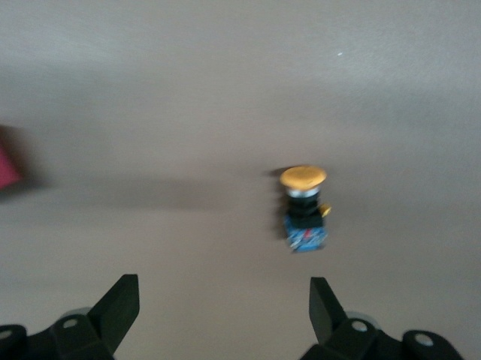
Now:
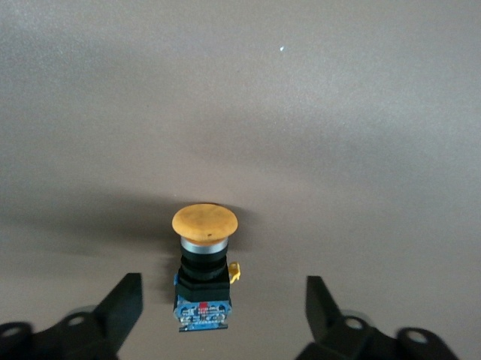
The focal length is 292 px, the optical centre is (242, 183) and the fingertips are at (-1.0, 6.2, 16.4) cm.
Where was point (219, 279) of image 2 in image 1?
[315, 213]
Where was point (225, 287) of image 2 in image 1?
[320, 218]
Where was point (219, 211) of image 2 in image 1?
[310, 169]
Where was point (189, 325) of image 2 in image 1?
[297, 248]
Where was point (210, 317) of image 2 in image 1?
[312, 241]
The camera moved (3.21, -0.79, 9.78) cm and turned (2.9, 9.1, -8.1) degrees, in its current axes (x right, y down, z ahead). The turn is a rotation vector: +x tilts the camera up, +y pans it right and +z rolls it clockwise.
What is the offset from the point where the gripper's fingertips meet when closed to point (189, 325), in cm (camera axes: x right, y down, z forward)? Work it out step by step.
Match in image 1: (297, 248)
Lens distortion: small
Corrected for the turn = (297, 248) rotated by (-2.9, -9.1, 8.1) degrees = (240, 266)
Parallax in y = 266 - 325 = -59 px
Pixels from centre = 266 - 183 = 83 px
Depth = (focal length * move down - pixels from centre * move ahead) / parallax = (292 * (-0.79) - 83 * 9.78) / (-59) = (-230.68 - 811.74) / (-59) = -1042.42 / (-59) = 17.7 cm
Right of the camera: about -3.3 cm
Down from the camera: about 8.7 cm
From the fingertips = (right, down, depth) - fingertips = (-3.3, 8.7, 17.7) - (-1.0, 6.2, 16.4) = (-2.3, 2.5, 1.3) cm
Between the fingers? no
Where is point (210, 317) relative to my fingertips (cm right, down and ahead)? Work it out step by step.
Match in image 1: (312, 241)
Lens distortion: small
Corrected for the turn = (312, 241) rotated by (-2.9, -9.1, 8.1) degrees = (255, 261)
Parallax in y = 261 - 317 = -56 px
Pixels from centre = 261 - 183 = 78 px
Depth = (focal length * move down - pixels from centre * move ahead) / parallax = (292 * (-0.79) - 78 * 9.78) / (-56) = (-230.68 - 762.84) / (-56) = -993.52 / (-56) = 17.7 cm
Right of the camera = (x - centre x) * depth / focal length = (210 - 242) * 17.7 / 292 = -1.9 cm
Down from the camera = (y - centre y) * depth / focal length = (317 - 183) * 17.7 / 292 = 8.1 cm
From the fingertips = (right, down, depth) - fingertips = (-1.9, 8.1, 17.7) - (-1.0, 6.2, 16.4) = (-0.9, 1.9, 1.3) cm
Between the fingers? no
